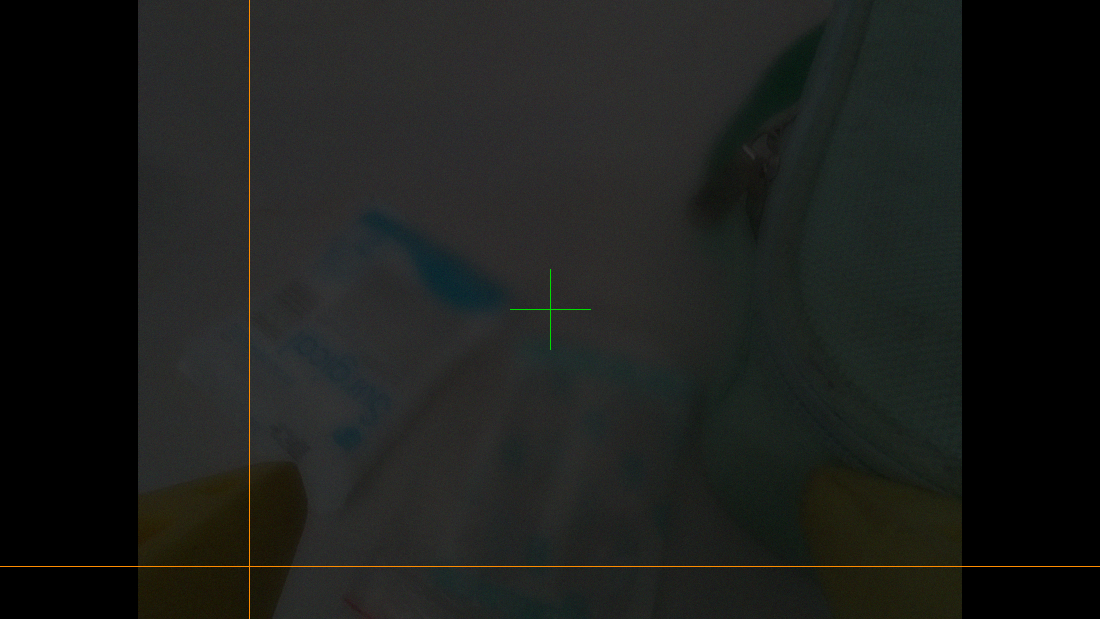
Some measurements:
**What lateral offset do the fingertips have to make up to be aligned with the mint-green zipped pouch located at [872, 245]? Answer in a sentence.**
That's 0.065 m right.

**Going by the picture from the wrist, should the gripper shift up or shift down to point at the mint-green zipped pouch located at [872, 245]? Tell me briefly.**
In the picture, up.

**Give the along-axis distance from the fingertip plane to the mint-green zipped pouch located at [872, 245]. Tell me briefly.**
0.030 m ahead.

